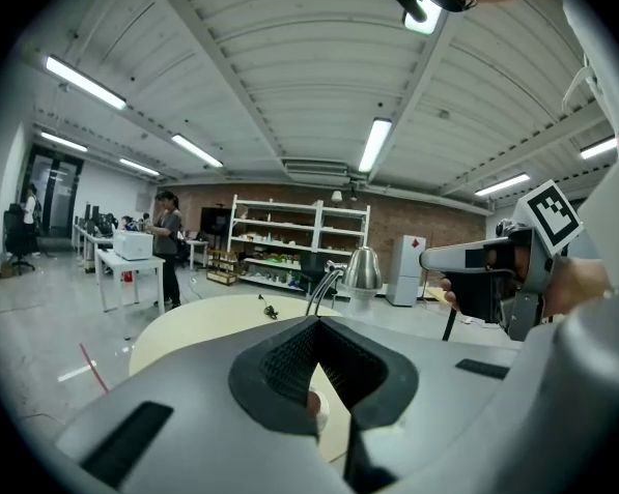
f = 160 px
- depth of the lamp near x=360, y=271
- roughly 0.7 ft
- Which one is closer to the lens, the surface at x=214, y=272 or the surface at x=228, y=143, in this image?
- the surface at x=228, y=143
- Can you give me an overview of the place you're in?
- You are in a large indoor workspace with a white ceiling, long strip lights and a brick wall at the back. White shelves holding assorted items stand against that wall, and there are desks and people on the left. A pale table is just in front of your gripper.
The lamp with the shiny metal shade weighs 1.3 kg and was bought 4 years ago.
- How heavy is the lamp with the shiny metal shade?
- 1.3 kg
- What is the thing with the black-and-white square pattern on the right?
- It is a fiducial marker mounted on a hand-held device.
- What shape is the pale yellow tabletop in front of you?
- Round
